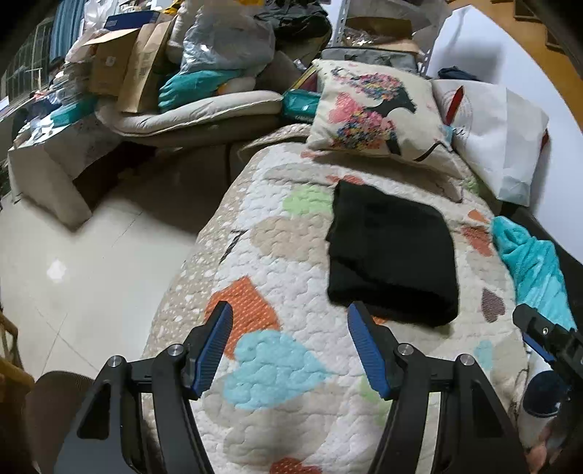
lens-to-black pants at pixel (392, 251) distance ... 26 cm
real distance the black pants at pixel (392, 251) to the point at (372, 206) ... 7 cm
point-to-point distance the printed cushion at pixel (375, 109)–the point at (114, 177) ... 113 cm
